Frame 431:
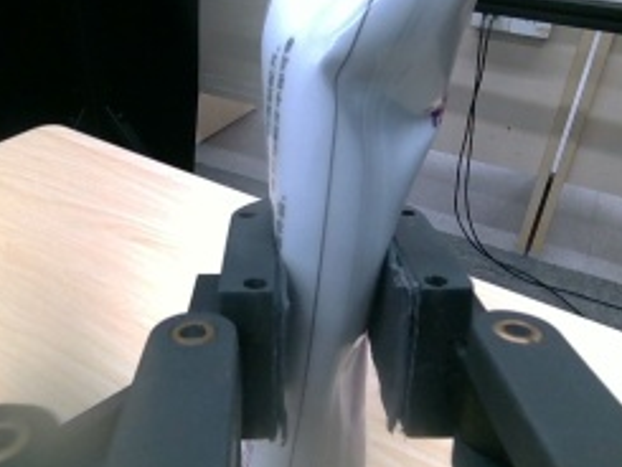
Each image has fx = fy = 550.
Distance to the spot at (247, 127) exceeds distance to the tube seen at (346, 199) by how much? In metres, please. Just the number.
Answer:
2.11
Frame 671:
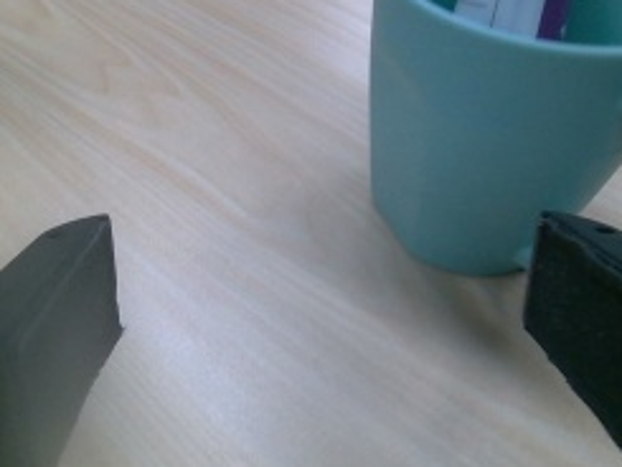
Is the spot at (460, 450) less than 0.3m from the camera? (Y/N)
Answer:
Y
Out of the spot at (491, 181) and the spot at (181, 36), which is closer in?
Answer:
spot at (491, 181)
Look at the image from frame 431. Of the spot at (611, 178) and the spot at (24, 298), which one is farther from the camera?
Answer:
spot at (611, 178)
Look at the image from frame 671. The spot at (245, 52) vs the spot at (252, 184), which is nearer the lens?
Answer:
spot at (252, 184)
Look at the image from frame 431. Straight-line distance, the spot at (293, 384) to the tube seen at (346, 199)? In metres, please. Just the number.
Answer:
0.03
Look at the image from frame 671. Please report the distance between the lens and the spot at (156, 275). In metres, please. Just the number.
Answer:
0.20
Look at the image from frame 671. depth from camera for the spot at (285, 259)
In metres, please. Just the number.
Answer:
0.21
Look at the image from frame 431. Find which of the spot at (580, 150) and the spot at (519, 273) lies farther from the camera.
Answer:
spot at (519, 273)
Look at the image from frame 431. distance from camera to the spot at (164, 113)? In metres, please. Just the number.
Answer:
1.49
